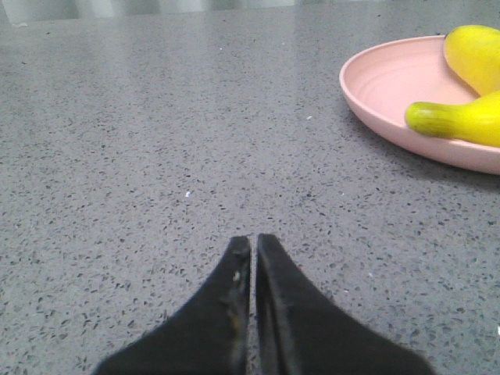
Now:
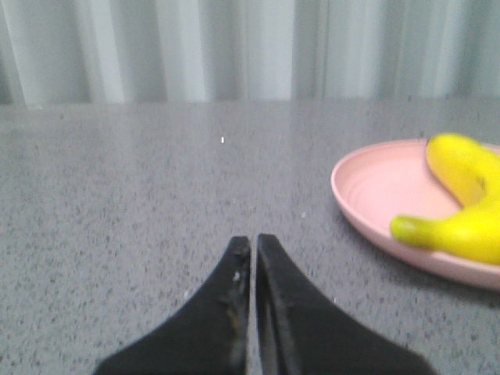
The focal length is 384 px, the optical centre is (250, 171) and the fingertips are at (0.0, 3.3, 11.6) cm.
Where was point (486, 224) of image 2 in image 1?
out of view
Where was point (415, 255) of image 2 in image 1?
[430, 147]
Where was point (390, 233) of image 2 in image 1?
[404, 124]
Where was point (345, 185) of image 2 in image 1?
[355, 83]
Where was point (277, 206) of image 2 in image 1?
[281, 110]
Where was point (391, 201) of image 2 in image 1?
[404, 98]
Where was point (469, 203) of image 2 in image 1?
[487, 93]
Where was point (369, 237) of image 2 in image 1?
[380, 132]
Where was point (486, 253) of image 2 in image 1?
out of view
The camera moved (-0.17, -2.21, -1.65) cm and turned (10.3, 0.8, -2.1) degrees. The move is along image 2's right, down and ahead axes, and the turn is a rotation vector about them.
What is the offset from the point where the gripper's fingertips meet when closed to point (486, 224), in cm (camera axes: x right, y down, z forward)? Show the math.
Match in image 1: out of view, so can't triangulate
Estimated depth ≈ 21.3 cm
Right of the camera ≈ 12.9 cm
Down from the camera ≈ 2.9 cm
From the fingertips = (right, down, depth) - fingertips = (12.9, 2.9, 21.3) - (0.0, 3.3, 11.6) = (12.9, -0.4, 9.7) cm
If I closed now, would that point be between the fingertips? no
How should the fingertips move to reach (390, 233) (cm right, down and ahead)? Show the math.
Match in image 1: (404, 124)
Lens distortion: small
With the camera's turn undone = (404, 124) rotated by (-10.3, -0.8, 2.1) degrees = (397, 199)
Shift in y = 199 - 233 = -34 px
Pixels from centre = 199 - 171 = 28 px
Depth = (focal length × move down - pixels from centre × move ahead) / shift = (384 × (-2.21) - 28 × (-1.65)) / (-34) = (-848.64 - (-46.2)) / (-34) = -802.44 / (-34) = 23.6 cm
Right of the camera = (x - centre x) × depth / focal length = (390 - 250) × 23.6 / 384 = 8.6 cm
Down from the camera = (y - centre y) × depth / focal length = (233 - 171) × 23.6 / 384 = 3.8 cm
From the fingertips = (right, down, depth) - fingertips = (8.6, 3.8, 23.6) - (0.0, 3.3, 11.6) = (8.6, 0.5, 12.0) cm
If I closed now, would that point be between the fingertips? no
